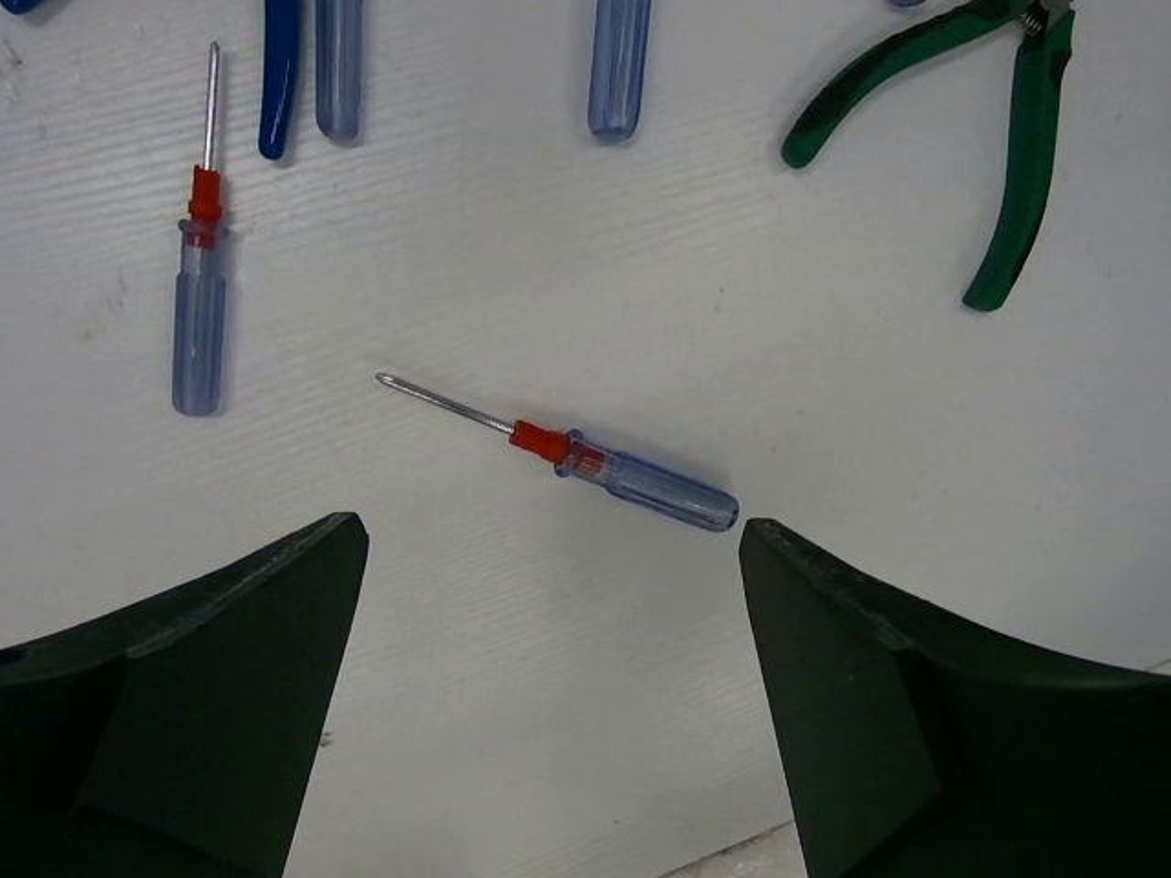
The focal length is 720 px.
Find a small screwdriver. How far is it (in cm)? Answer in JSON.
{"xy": [202, 288], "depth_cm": 24.9}
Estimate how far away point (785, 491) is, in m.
0.320
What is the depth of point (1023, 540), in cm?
35.1
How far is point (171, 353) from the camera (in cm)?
26.0
